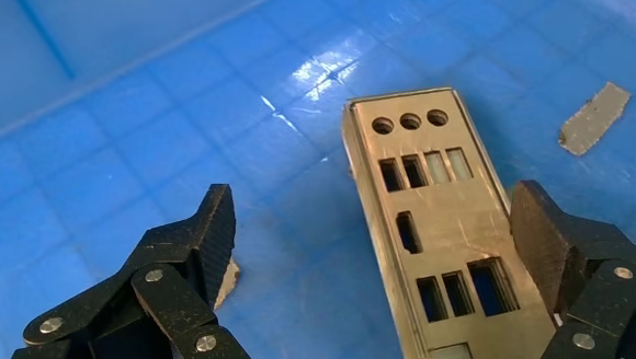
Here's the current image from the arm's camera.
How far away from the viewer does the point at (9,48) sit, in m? around 0.198 m
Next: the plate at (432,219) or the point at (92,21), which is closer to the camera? the plate at (432,219)
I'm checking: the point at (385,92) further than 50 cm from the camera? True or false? false
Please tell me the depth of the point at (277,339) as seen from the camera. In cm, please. around 16.3 cm
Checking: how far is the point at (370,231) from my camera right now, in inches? around 6.7 in
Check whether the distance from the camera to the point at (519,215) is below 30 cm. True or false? true
